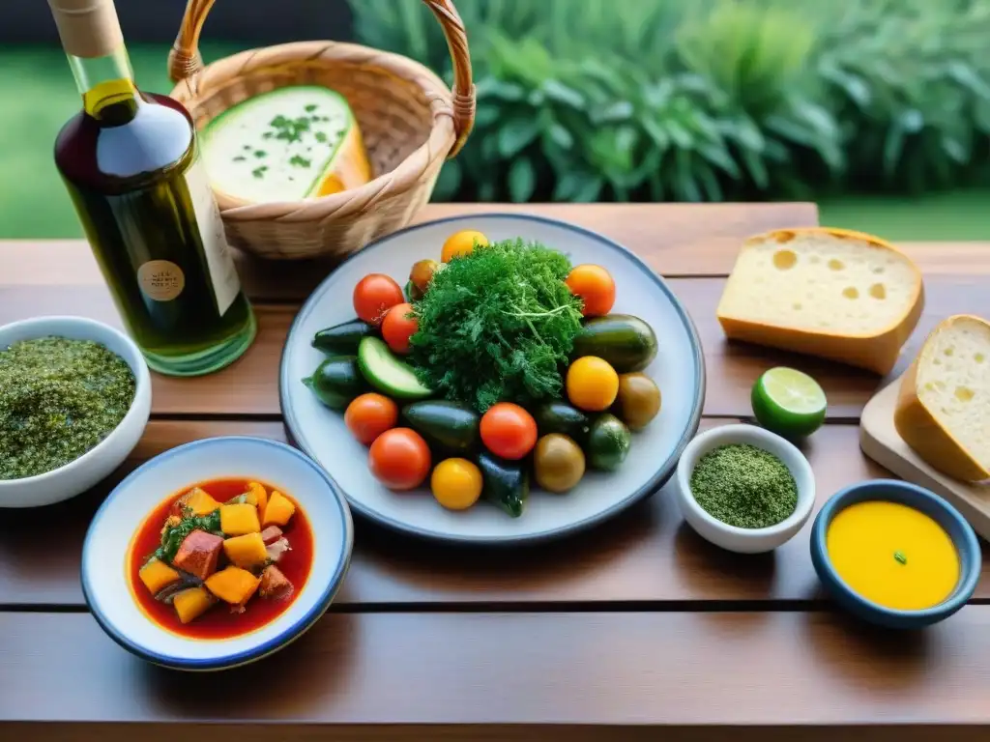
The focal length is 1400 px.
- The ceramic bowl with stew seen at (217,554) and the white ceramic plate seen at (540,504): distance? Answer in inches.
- 8.2in
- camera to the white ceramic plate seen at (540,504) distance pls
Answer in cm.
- 90.9cm
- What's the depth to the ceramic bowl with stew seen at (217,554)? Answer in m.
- 0.852m
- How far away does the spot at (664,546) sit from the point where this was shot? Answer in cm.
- 91.4cm
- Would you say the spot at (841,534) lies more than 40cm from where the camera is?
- yes
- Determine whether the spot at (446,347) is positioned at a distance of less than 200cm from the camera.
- yes
